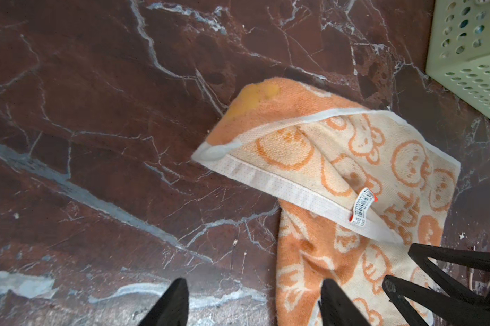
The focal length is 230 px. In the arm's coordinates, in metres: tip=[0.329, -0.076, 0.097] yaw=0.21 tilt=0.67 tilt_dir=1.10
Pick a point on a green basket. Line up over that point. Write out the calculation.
Green basket: at (476, 63)
Where the gripper would land: (199, 237)
Error right in the picture: about 0.282 m
Error up in the picture: about 0.154 m
Picture right, in the arm's axes = (cos(yaw), sin(yaw)) = (cos(0.21), sin(0.21)) = (0.978, 0.208)
Picture up, in the arm's axes = (-sin(yaw), cos(yaw)) = (-0.208, 0.978)
Move = error right * picture right + error up * picture up = 0.282 * (0.978, 0.208) + 0.154 * (-0.208, 0.978) = (0.244, 0.209) m
Goal = tip + move = (0.329, -0.076) + (0.244, 0.209) = (0.573, 0.133) m
Distance to move = sqrt(0.244^2 + 0.209^2) = 0.321 m
Lined up before moving (within 0.02 m)? 0.321 >= 0.02, so no
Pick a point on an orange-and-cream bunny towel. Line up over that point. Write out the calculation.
Orange-and-cream bunny towel: at (299, 142)
Where the gripper would land: (199, 237)
Error right in the picture: about 0.074 m
Error up in the picture: about 0.067 m
Picture right, in the arm's axes = (cos(yaw), sin(yaw)) = (cos(0.21), sin(0.21)) = (0.978, 0.208)
Picture up, in the arm's axes = (-sin(yaw), cos(yaw)) = (-0.208, 0.978)
Move = error right * picture right + error up * picture up = 0.074 * (0.978, 0.208) + 0.067 * (-0.208, 0.978) = (0.058, 0.081) m
Goal = tip + move = (0.329, -0.076) + (0.058, 0.081) = (0.387, 0.005) m
Distance to move = sqrt(0.058^2 + 0.081^2) = 0.100 m
Lined up before moving (within 0.02 m)? 0.100 >= 0.02, so no
